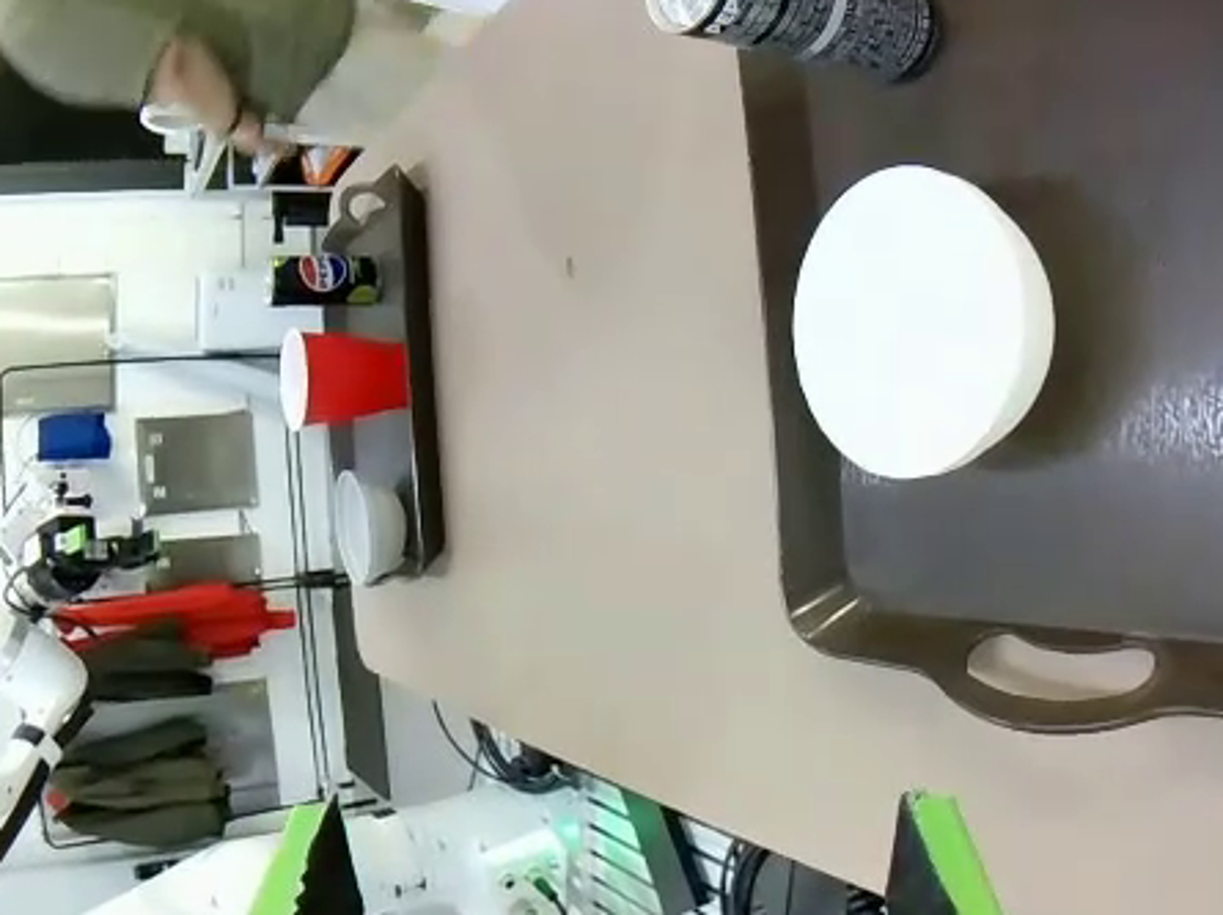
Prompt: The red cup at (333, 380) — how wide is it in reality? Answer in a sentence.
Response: The red cup at (333, 380) has a width of 8.1 centimeters.

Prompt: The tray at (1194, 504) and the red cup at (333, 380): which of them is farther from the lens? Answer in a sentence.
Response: In this photo, of the tray at (1194, 504) and the red cup at (333, 380), the more distant one is the red cup.

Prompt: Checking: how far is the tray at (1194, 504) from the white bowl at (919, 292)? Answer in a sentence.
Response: The tray at (1194, 504) and the white bowl at (919, 292) are 12.2 centimeters apart.

